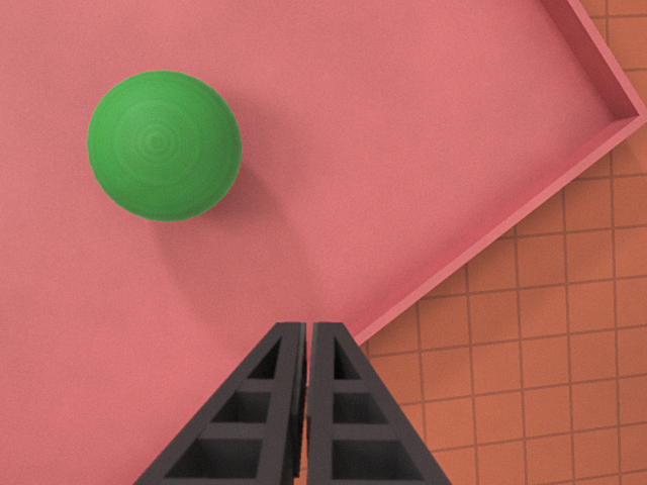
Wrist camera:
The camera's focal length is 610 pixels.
Compute the depth of the ball at (164, 146) in camera coordinates.
(A) 10.0 centimetres (B) 15.1 centimetres
=> (B)
Range to the spot at pixel (519, 270)?
(A) 21.5 centimetres (B) 99.8 centimetres (C) 46.4 centimetres (D) 10.0 centimetres
=> (A)
Compute the depth of the tray at (306, 228) in camera coordinates.
(A) 19.9 centimetres (B) 40.6 centimetres (C) 82.8 centimetres
=> (A)
Checking: how far is the spot at pixel (198, 308) from my camera right now?
(A) 19.7 centimetres (B) 46.2 centimetres (C) 70.8 centimetres (D) 30.2 centimetres
=> (A)
Compute the depth of the spot at pixel (15, 483) in camera coordinates.
(A) 19.5 centimetres (B) 34.5 centimetres (C) 6.2 centimetres (D) 11.0 centimetres
=> (A)
How far is the ball at (164, 146) from the tray at (306, 228)?
(A) 11.4 centimetres (B) 6.2 centimetres
=> (B)
Compute the depth of the spot at pixel (485, 32) in camera coordinates.
(A) 20.1 centimetres (B) 9.7 centimetres
=> (A)
How far off is the spot at pixel (208, 164) from whoever took this picture?
(A) 52.8 centimetres (B) 28.8 centimetres (C) 96.8 centimetres (D) 15.7 centimetres
=> (D)
